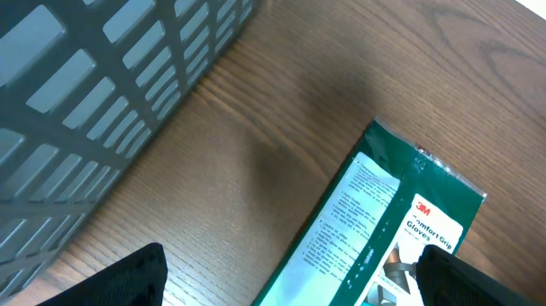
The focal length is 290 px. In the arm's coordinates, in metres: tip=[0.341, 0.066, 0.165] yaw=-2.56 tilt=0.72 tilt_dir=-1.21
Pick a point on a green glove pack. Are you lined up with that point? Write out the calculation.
Green glove pack: at (399, 204)
Spot straight below the gripper: (251, 241)
Error right in the image ≈ 0.139 m
Error up in the image ≈ 0.034 m
Image right, in the arm's axes = (cos(yaw), sin(yaw)) = (cos(-2.56), sin(-2.56)) = (-0.836, -0.549)
Image up, in the arm's axes = (-sin(yaw), cos(yaw)) = (0.549, -0.836)
Move = error right * image right + error up * image up = 0.139 * (-0.836, -0.549) + 0.034 * (0.549, -0.836) = (-0.098, -0.105) m
New position = tip + move = (0.341, 0.066) + (-0.098, -0.105) = (0.243, -0.039) m
Distance to move = sqrt((-0.098)^2 + (-0.105)^2) = 0.144 m
Lined up (within 0.02 m)? 0.144 >= 0.02, so no
